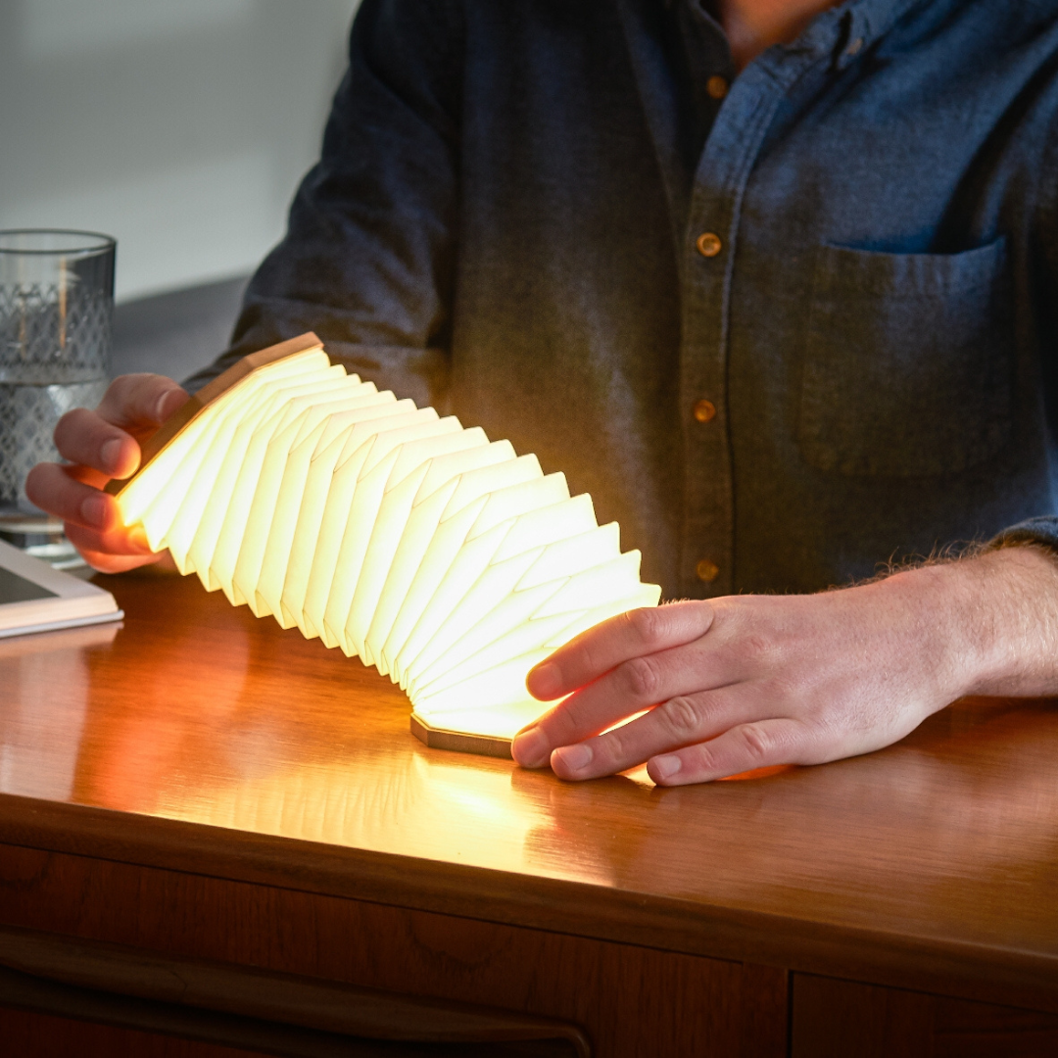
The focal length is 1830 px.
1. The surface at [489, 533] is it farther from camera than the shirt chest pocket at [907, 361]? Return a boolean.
false
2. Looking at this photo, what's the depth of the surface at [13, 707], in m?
0.66 metres
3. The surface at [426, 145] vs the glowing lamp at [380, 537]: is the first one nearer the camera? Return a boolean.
false
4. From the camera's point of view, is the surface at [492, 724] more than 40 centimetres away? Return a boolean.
true
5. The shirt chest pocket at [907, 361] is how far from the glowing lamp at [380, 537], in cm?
40 centimetres
